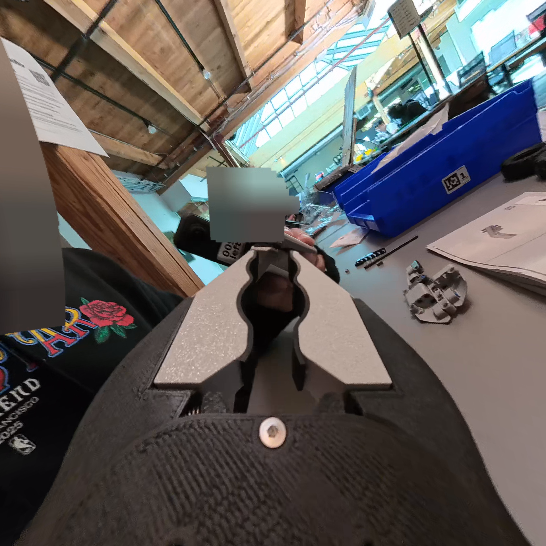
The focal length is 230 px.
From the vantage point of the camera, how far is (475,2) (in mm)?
4044

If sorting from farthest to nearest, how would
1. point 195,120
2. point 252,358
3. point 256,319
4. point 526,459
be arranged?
point 195,120
point 252,358
point 256,319
point 526,459

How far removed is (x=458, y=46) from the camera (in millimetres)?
4329

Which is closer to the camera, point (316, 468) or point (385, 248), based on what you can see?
point (316, 468)

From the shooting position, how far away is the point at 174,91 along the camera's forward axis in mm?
3441

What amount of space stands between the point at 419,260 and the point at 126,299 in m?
0.408

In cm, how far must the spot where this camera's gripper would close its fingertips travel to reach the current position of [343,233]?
58.6

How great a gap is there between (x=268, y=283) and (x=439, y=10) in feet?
23.152

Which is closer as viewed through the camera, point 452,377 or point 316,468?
point 316,468

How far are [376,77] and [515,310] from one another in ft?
21.034

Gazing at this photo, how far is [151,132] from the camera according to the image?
149.39 inches

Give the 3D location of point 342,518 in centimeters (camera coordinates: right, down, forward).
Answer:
(1.2, 4.2, 3.9)

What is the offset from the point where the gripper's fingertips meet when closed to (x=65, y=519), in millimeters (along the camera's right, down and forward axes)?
(-35, 56, -114)

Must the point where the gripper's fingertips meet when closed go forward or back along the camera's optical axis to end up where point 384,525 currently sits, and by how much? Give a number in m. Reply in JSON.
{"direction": "back", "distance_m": 0.114}

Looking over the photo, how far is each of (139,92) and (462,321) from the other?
4518 millimetres

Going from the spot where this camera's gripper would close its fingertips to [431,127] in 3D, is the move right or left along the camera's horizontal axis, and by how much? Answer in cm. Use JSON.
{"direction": "right", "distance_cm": 37.4}

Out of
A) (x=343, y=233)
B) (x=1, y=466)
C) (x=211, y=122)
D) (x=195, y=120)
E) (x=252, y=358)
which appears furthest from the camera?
(x=211, y=122)

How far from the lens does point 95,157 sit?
0.848m

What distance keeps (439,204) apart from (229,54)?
4.928m

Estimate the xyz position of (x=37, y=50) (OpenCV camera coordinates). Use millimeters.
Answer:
(-2212, -2089, 2151)

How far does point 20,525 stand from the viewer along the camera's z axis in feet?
0.490

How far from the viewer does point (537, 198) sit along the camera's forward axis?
0.263 meters

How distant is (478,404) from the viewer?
0.455ft

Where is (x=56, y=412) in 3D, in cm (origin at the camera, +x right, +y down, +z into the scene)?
(-17.8, 11.4, 18.8)

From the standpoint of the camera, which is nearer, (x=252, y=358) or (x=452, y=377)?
(x=452, y=377)

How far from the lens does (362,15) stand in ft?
13.648

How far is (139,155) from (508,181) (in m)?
5.067
